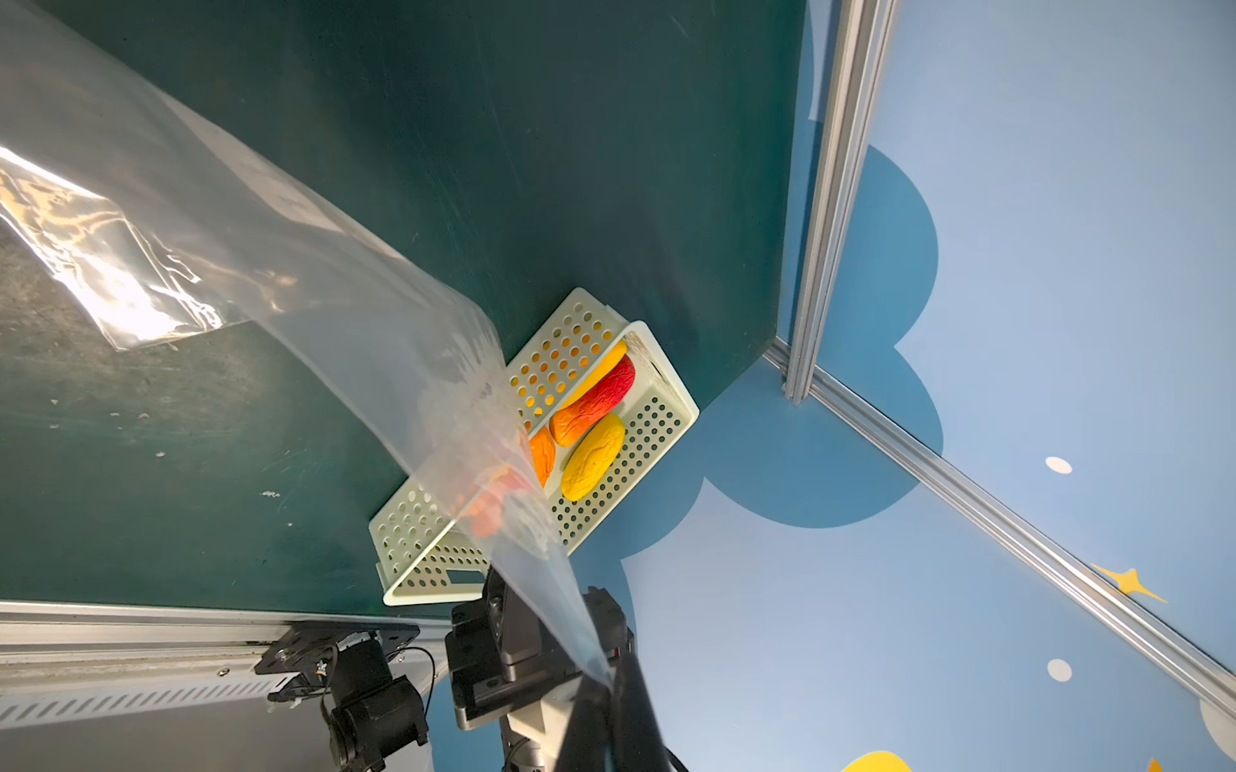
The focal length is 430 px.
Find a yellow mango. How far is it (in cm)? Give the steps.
Location: (599, 448)
Endpoints: (565, 498), (619, 417)
Apparent span = √((619 − 565)² + (498 − 417)²) = 97 px
Physical span ≈ 11.9 cm
Distance = focal length × physical span / apparent span = 430 × 11.9 / 97 = 52.8 cm
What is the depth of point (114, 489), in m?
0.28
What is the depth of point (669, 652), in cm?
69.5
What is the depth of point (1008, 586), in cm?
59.6
